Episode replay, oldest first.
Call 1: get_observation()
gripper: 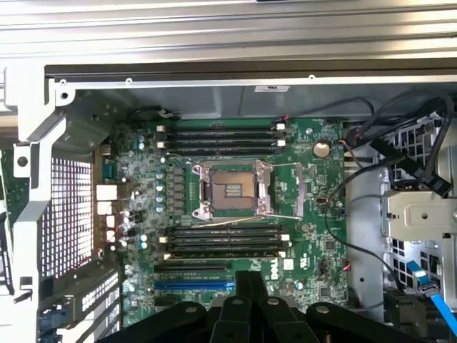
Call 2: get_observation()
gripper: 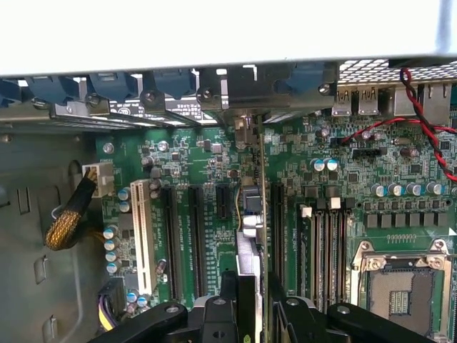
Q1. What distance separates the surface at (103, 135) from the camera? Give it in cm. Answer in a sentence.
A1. I'd say 21.1 centimetres.

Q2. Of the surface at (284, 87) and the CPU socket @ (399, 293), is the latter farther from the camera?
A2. yes

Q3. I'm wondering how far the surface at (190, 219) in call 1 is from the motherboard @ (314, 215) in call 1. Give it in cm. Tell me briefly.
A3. Somewhere around 15.6 centimetres.

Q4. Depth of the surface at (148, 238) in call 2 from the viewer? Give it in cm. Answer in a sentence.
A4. I'd say 21.1 centimetres.

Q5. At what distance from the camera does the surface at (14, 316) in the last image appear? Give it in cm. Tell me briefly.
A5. 14.2 centimetres from the camera.

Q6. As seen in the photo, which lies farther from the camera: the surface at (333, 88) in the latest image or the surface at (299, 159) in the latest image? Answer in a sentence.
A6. The surface at (299, 159) in the latest image is farther.

